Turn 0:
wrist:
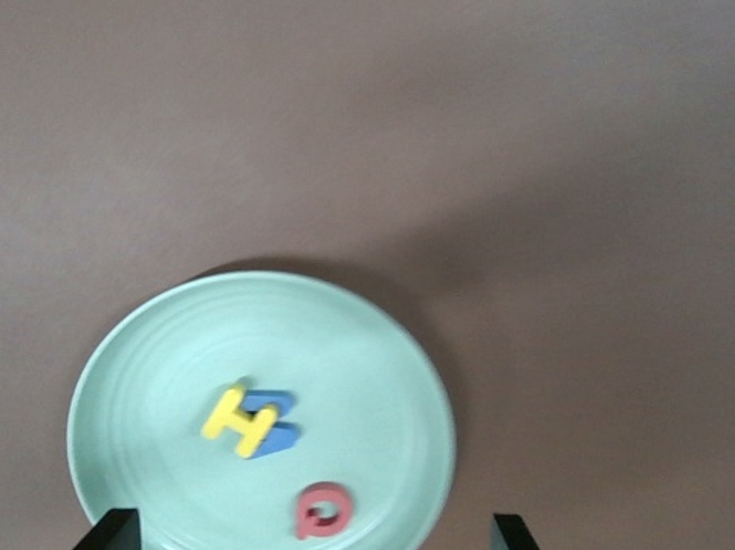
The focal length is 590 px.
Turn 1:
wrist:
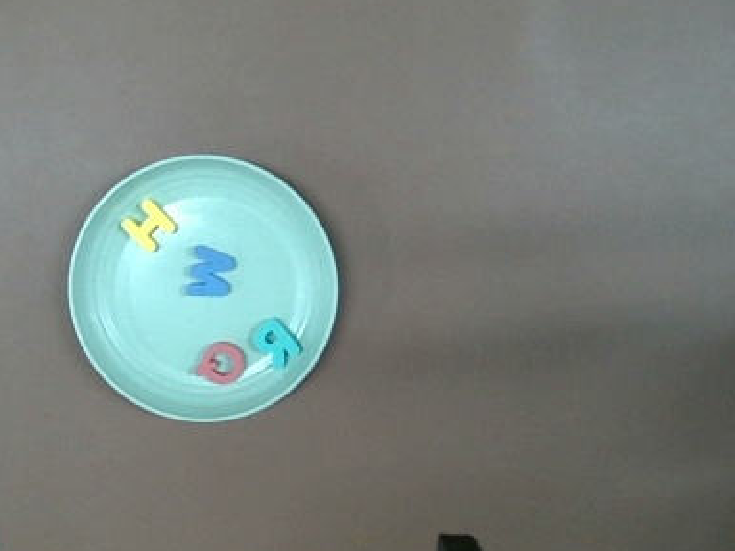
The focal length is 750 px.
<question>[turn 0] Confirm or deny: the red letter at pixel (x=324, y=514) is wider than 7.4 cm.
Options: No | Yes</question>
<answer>No</answer>
